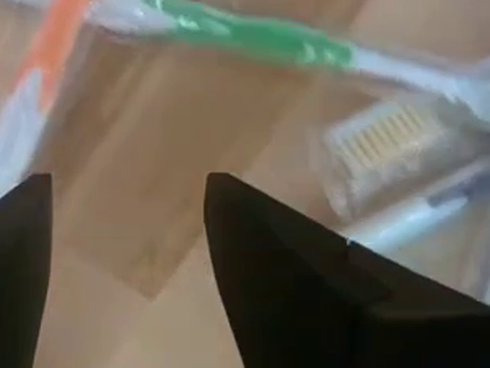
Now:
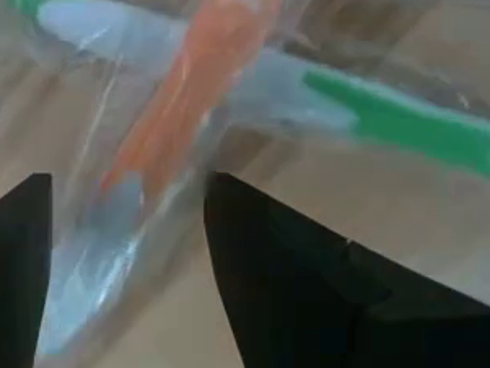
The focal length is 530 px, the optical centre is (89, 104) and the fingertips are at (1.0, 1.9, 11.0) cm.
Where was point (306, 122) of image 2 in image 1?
[148, 29]
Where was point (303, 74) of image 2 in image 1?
out of view
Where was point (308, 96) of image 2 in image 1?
[146, 12]
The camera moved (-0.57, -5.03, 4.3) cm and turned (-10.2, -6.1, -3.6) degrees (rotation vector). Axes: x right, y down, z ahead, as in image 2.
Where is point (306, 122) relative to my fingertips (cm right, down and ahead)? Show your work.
In image 1: (148, 29)
Lens distortion: small
Without the rotation = (148, 29) rotated by (10.2, 6.1, 3.6) degrees = (218, -67)
Shift in y = -67 − 122 = -189 px
Pixels from centre = -67 − 104 = -171 px
Depth = (focal length × move down − pixels from centre × move ahead) / shift = (530 × (-5.03) − (-171) × 4.3) / (-189) = (-2665.9 − (-735.3)) / (-189) = -1930.6 / (-189) = 10.2 cm
Right of the camera = (x − centre x) × depth / focal length = (306 − 89) × 10.2 / 530 = 4.2 cm
Down from the camera = (y − centre y) × depth / focal length = (122 − 104) × 10.2 / 530 = 0.3 cm
From the fingertips = (right, down, depth) − fingertips = (4.2, 0.3, 10.2) − (1.0, 1.9, 11.0) = (3.2, -1.6, -0.8) cm
Between the fingers? maybe
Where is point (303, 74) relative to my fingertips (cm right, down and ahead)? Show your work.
In image 1: out of view, so can't triangulate
Estimated depth ≈ 10.0 cm
Right of the camera = (x − centre x) × depth / focal length = (303 − 89) × 10.0 / 530 = 4.0 cm
Down from the camera = (y − centre y) × depth / focal length = (74 − 104) × 10.0 / 530 = -0.6 cm
From the fingertips = (right, down, depth) − fingertips = (4.0, -0.6, 10.0) − (1.0, 1.9, 11.0) = (3.0, -2.5, -1.0) cm
Between the fingers? no
